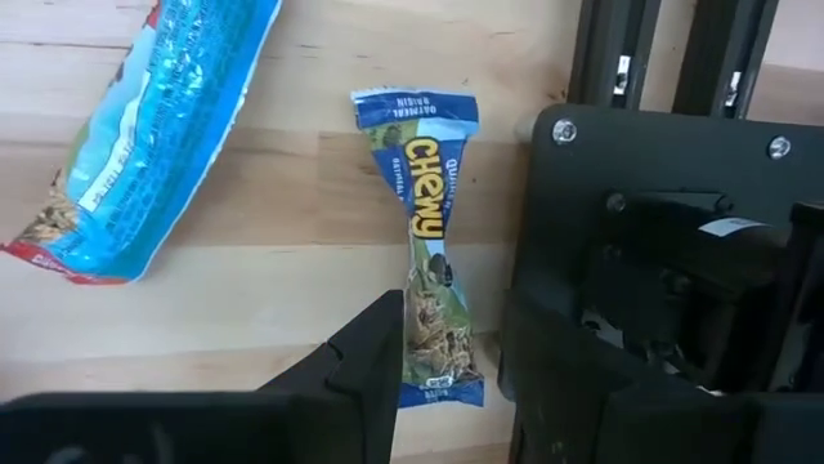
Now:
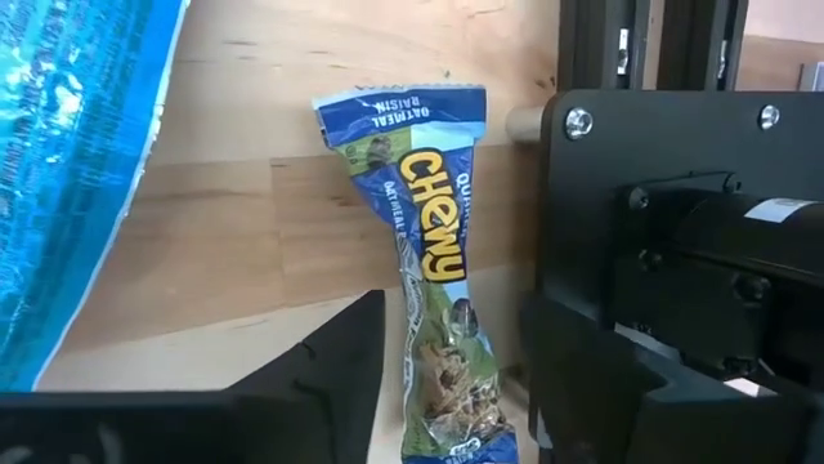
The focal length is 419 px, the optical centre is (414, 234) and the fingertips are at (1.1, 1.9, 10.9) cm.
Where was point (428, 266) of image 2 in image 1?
[415, 224]
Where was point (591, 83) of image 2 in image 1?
[591, 99]
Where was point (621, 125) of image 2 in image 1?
[609, 138]
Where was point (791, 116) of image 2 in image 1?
[804, 149]
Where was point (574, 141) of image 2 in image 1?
[559, 146]
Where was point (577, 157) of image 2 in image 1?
[562, 160]
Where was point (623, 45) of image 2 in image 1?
[623, 70]
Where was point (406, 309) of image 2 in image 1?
[409, 264]
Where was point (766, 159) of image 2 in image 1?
[768, 185]
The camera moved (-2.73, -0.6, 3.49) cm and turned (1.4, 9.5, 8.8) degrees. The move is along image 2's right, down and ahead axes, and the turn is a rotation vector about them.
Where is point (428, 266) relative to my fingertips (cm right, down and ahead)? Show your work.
In image 1: (415, 224)
Lens distortion: small
With the camera's turn undone = (415, 224) rotated by (-1.4, -9.5, -8.8) degrees = (344, 240)
Parallax in x = 344 - 428 = -84 px
Pixels from centre = 344 - 414 = -70 px
Depth = (focal length * move right - pixels from centre * move ahead) / parallax = (419 * (-2.73) - (-70) * 3.49) / (-84) = (-1143.87 - (-244.3)) / (-84) = -899.57 / (-84) = 10.7 cm
Right of the camera = (x - centre x) * depth / focal length = (428 - 414) * 10.7 / 419 = 0.4 cm
Down from the camera = (y - centre y) * depth / focal length = (266 - 234) * 10.7 / 419 = 0.8 cm
Offset = (right, down, depth) - fingertips = (0.4, 0.8, 10.7) - (1.1, 1.9, 10.9) = (-0.7, -1.1, -0.2) cm
Would closing now pinch that exact spot? maybe
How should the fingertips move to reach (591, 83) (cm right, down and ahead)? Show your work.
In image 1: (591, 99)
Lens distortion: small
With the camera's turn undone = (591, 99) rotated by (-1.4, -9.5, -8.8) degrees = (493, 98)
Parallax in x = 493 - 591 = -98 px
Pixels from centre = 493 - 414 = 79 px
Depth = (focal length * move right - pixels from centre * move ahead) / parallax = (419 * (-2.73) - 79 * 3.49) / (-98) = (-1143.87 - 275.71) / (-98) = -1419.58 / (-98) = 14.5 cm
Right of the camera = (x - centre x) * depth / focal length = (591 - 414) * 14.5 / 419 = 6.1 cm
Down from the camera = (y - centre y) * depth / focal length = (83 - 234) * 14.5 / 419 = -5.2 cm
Offset = (right, down, depth) - fingertips = (6.1, -5.2, 14.5) - (1.1, 1.9, 10.9) = (5.0, -7.1, 3.6) cm
Would closing now pinch that exact spot? no
